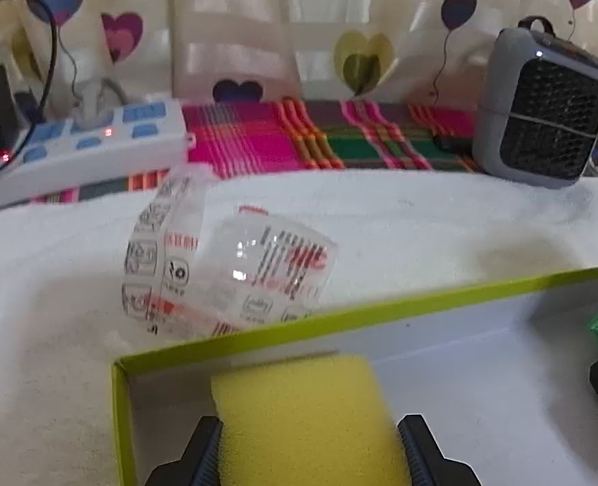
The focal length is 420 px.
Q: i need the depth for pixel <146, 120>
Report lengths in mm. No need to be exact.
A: 295 millimetres from the camera.
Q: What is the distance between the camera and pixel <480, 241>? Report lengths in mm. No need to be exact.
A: Around 248 millimetres.
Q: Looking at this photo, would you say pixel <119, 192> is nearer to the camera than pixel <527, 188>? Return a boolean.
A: True
